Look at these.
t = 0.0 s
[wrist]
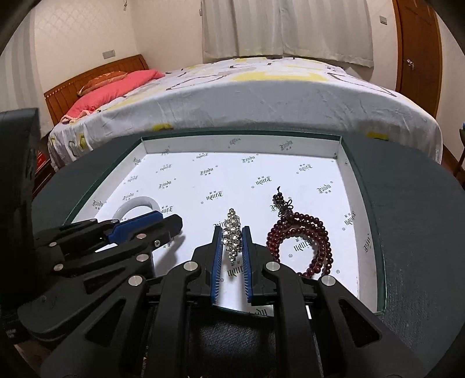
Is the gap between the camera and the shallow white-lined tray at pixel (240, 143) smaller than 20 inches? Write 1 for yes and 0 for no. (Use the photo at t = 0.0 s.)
1
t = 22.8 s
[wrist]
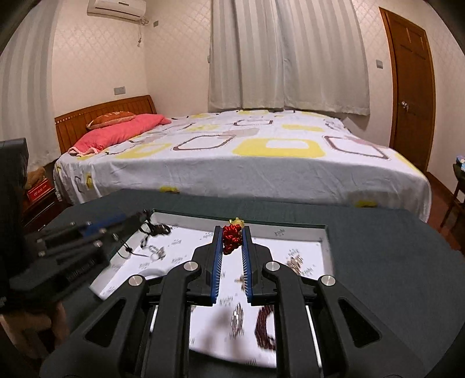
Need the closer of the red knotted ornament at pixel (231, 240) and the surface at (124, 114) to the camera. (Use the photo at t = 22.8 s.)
the red knotted ornament at pixel (231, 240)
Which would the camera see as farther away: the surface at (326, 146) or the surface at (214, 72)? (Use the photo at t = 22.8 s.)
the surface at (214, 72)
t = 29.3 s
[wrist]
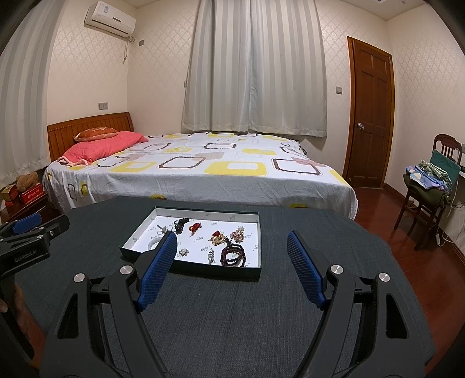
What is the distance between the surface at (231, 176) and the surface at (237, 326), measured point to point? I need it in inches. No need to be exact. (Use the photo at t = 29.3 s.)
21 inches
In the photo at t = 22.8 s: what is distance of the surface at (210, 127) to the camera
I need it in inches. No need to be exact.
38 inches
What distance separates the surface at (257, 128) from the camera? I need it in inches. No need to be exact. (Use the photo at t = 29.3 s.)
75 inches
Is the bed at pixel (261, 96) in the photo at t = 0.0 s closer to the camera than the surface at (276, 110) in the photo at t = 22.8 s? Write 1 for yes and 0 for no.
1
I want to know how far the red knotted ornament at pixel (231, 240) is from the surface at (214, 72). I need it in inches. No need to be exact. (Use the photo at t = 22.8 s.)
74 inches
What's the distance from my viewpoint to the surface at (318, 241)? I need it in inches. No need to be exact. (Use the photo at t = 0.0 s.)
5 inches
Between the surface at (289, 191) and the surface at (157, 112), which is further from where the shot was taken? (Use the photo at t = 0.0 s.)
the surface at (157, 112)
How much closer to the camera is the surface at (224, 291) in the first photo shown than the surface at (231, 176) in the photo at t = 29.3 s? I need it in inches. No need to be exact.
22 inches
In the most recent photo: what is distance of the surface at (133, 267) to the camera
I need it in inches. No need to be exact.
3 inches
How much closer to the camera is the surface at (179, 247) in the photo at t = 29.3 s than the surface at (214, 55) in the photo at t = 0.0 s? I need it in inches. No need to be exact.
39 inches
